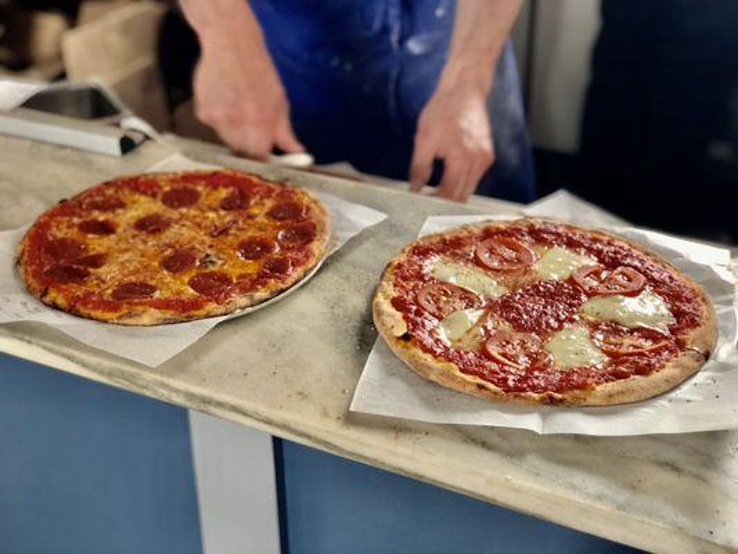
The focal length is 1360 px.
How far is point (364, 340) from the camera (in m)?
1.210
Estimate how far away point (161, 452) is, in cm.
131.1
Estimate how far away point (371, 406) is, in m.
1.113
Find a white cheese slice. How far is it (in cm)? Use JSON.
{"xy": [630, 310], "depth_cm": 123.3}
